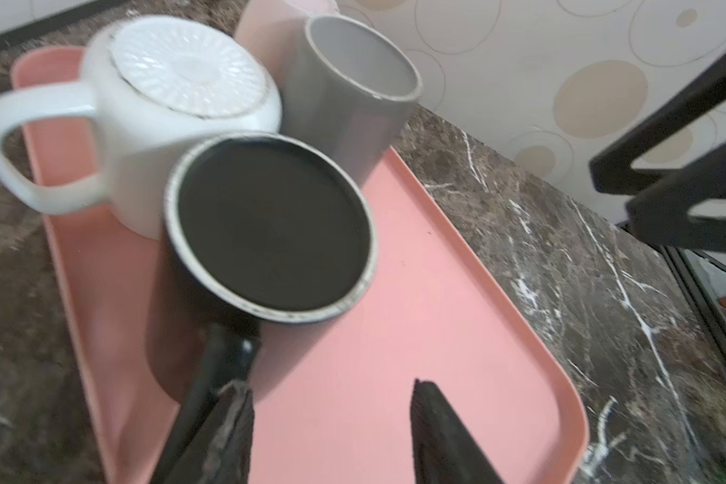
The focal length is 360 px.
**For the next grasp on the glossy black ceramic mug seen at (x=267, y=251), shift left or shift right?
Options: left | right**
left

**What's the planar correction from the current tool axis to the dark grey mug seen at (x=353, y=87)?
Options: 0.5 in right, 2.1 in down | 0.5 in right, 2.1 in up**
0.5 in right, 2.1 in up

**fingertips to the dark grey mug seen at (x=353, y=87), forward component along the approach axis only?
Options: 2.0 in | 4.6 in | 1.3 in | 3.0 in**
4.6 in

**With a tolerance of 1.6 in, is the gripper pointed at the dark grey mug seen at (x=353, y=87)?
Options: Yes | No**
No

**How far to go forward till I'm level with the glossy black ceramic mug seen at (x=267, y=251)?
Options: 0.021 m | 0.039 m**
0.039 m

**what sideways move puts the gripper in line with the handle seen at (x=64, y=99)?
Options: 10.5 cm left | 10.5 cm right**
10.5 cm left

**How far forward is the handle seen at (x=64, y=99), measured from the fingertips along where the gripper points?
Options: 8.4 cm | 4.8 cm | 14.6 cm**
8.4 cm

